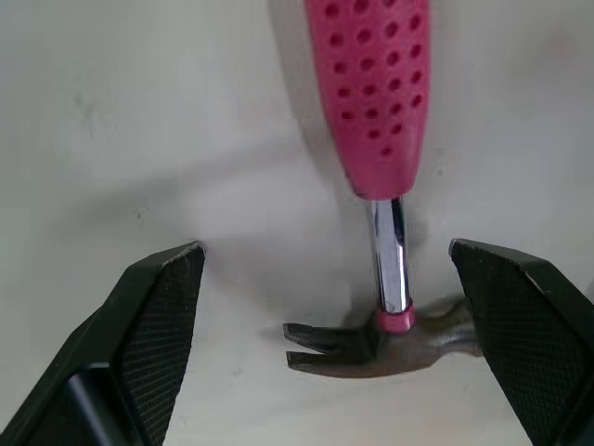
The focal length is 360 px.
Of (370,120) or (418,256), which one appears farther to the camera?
(418,256)

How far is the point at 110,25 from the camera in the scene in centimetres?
6.8

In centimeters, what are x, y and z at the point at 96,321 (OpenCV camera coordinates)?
(-3.4, 1.6, 6.2)

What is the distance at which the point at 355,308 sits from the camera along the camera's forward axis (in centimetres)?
12.2

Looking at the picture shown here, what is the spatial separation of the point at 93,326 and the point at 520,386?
0.082 meters

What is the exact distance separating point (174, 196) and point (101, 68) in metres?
0.031

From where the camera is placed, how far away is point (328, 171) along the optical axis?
91 mm

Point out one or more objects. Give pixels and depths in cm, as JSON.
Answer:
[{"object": "hammer", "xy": [371, 103], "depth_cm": 6.8}]

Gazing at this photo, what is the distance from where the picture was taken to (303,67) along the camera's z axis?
76mm

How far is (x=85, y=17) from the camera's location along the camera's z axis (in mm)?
67

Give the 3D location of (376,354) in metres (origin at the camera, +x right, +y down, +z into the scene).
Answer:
(0.025, 0.039, 0.110)

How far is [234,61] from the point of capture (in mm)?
74

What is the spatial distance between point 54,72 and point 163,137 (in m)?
0.024

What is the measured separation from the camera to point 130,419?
60 millimetres

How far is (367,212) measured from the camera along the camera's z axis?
99 millimetres

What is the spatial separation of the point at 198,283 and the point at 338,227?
40 mm

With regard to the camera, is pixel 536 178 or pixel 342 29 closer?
pixel 342 29
